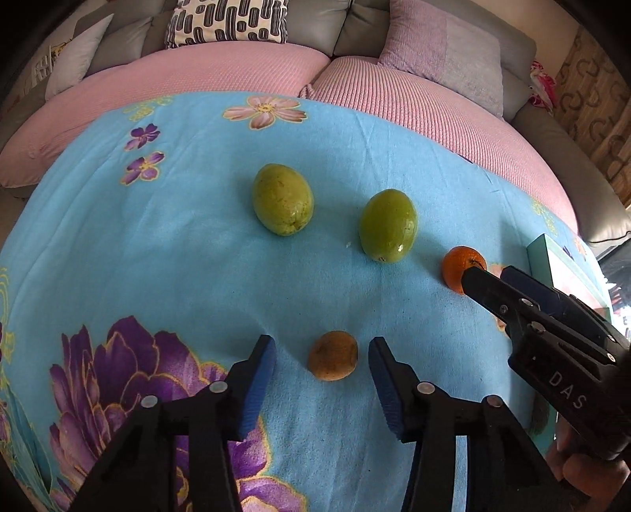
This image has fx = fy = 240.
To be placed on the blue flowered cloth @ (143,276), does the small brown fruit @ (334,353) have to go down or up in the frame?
Up
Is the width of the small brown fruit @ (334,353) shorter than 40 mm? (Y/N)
Y
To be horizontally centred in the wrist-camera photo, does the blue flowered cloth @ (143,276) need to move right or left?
Right
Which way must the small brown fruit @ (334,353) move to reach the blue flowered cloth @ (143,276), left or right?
Left
